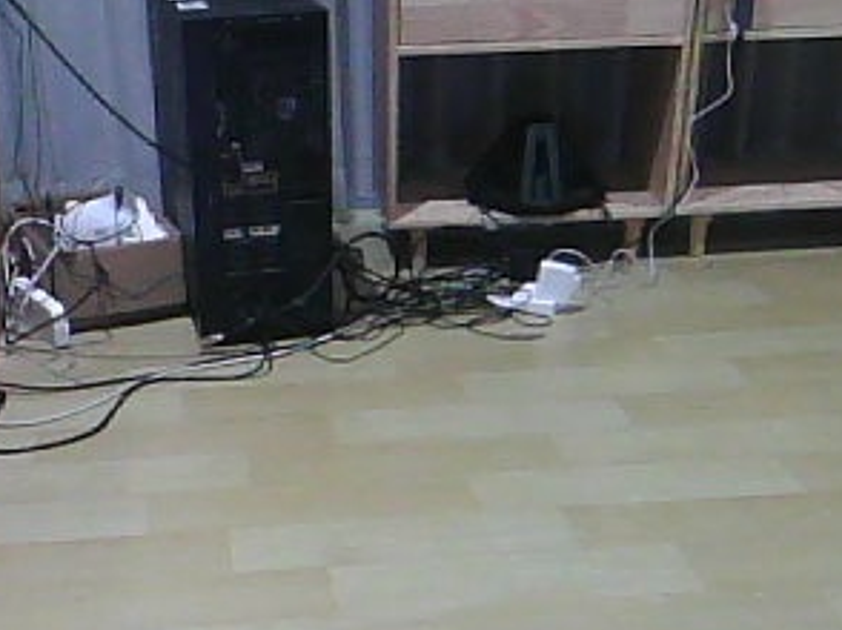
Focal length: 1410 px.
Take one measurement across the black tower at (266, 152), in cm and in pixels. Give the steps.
Physical size: about 29.2 cm
Endpoints: (165, 158), (331, 149)
Size in pixels = sqrt((331 - 165)^2 + (158 - 149)^2) = 166 px
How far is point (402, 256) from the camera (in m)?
2.790
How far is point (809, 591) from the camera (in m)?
1.853
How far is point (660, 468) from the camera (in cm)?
217.7
